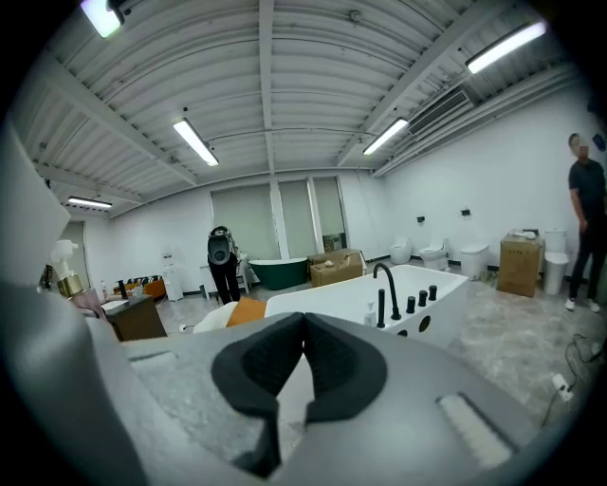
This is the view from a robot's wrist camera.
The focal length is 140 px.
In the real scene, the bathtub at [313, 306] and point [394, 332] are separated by 2 ft, point to point.
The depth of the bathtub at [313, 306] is 4 ft.
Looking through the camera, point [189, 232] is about 10 ft away.
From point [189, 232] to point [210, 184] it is 4 ft.
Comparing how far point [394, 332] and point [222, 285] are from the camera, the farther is point [222, 285].
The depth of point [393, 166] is 10 ft.
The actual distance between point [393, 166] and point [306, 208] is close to 8 ft.
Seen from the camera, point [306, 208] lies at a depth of 12 ft.
